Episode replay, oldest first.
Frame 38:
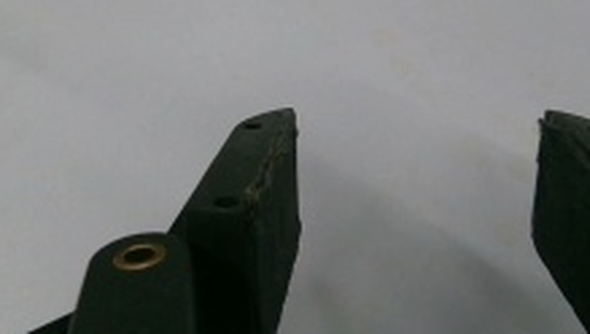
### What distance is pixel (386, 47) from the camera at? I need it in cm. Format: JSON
{"estimate_cm": 16}

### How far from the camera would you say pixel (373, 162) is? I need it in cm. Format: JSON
{"estimate_cm": 14}

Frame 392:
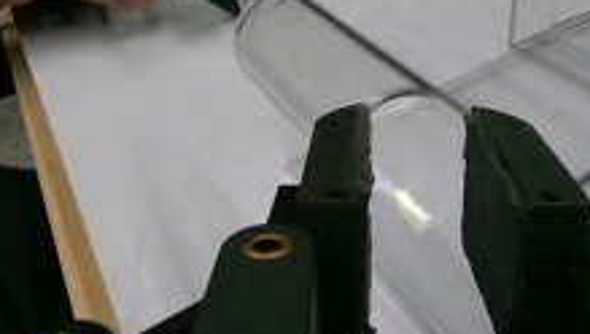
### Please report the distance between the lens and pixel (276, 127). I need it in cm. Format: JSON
{"estimate_cm": 28}

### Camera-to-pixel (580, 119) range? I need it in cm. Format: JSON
{"estimate_cm": 25}

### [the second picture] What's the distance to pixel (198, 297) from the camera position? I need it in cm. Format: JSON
{"estimate_cm": 21}

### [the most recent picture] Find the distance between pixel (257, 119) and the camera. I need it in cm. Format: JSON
{"estimate_cm": 29}

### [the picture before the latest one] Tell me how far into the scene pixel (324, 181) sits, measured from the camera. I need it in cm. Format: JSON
{"estimate_cm": 14}

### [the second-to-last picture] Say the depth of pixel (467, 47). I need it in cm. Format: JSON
{"estimate_cm": 15}

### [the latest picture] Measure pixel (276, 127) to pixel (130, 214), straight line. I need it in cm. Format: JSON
{"estimate_cm": 7}

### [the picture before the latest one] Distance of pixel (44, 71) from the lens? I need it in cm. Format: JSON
{"estimate_cm": 16}

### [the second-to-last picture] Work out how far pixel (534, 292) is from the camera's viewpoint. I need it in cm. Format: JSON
{"estimate_cm": 12}

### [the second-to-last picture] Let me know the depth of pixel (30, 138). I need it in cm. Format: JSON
{"estimate_cm": 15}

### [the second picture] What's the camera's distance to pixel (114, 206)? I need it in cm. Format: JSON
{"estimate_cm": 26}

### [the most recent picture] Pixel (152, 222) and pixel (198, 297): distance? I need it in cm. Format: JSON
{"estimate_cm": 5}

